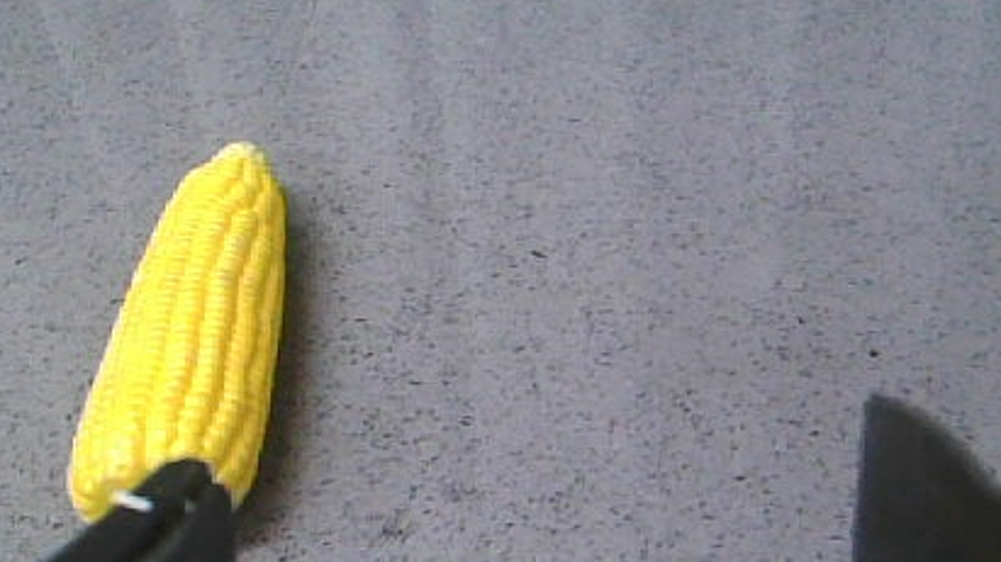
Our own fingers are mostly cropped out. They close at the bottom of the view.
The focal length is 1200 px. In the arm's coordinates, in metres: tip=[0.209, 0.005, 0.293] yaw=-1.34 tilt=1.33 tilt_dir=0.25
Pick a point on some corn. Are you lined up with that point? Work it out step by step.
Corn: pixel (191, 336)
Spot straight below the gripper: below the picture
Gap right in the picture: about -0.113 m
Gap up in the picture: about 0.191 m
Picture right, in the arm's axes = (cos(yaw), sin(yaw)) = (cos(-1.34), sin(-1.34)) = (0.229, -0.973)
Picture up, in the arm's axes = (-sin(yaw), cos(yaw)) = (0.973, 0.229)
Move = gap right * picture right + gap up * picture up = -0.113 * (0.229, -0.973) + 0.191 * (0.973, 0.229) = (0.160, 0.154) m
New position = tip + move = (0.209, 0.005) + (0.160, 0.154) = (0.369, 0.159) m
Distance to move = sqrt(0.160^2 + 0.154^2) = 0.222 m
Lined up (within 0.02 m)? 0.222 >= 0.02, so no
